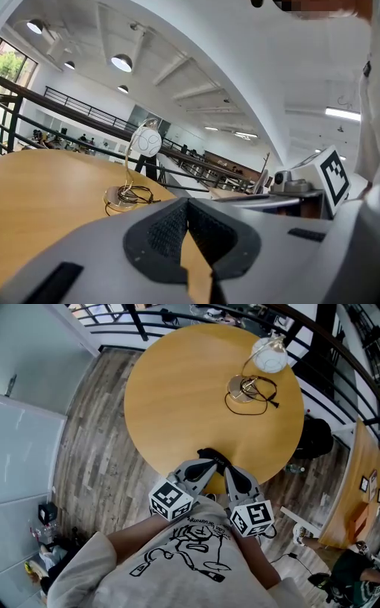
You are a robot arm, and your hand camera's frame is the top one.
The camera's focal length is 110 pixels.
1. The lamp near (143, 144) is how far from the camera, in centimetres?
about 41 cm
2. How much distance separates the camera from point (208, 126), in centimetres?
about 632 cm
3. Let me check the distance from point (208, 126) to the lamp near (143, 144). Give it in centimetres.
about 621 cm
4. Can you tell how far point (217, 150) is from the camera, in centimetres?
about 650 cm
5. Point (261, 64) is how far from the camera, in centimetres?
about 158 cm
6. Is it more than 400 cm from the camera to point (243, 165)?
yes
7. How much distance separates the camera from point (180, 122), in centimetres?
about 625 cm
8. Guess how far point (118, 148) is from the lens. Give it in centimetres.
about 519 cm
